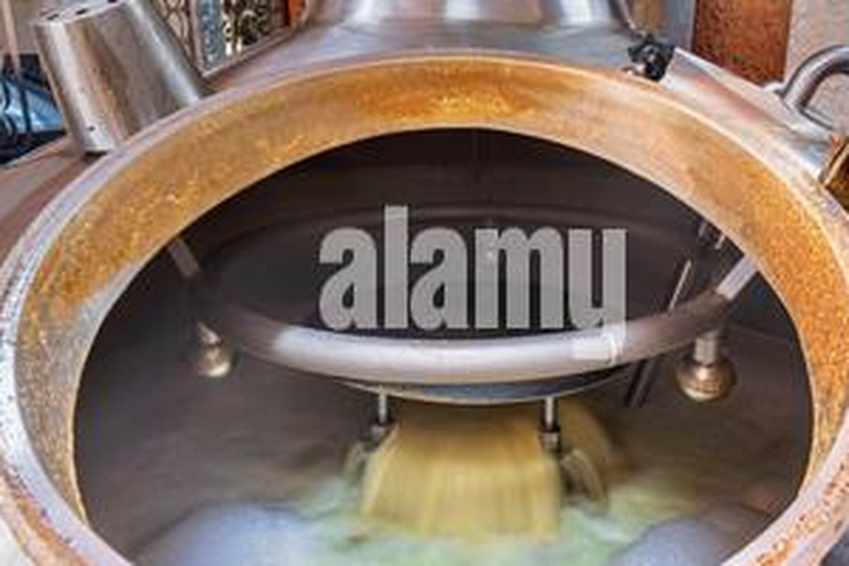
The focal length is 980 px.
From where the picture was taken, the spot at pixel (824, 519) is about 493 millimetres away.
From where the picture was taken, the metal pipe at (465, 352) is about 777 millimetres away.
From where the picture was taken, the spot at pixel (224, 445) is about 1085 millimetres away.
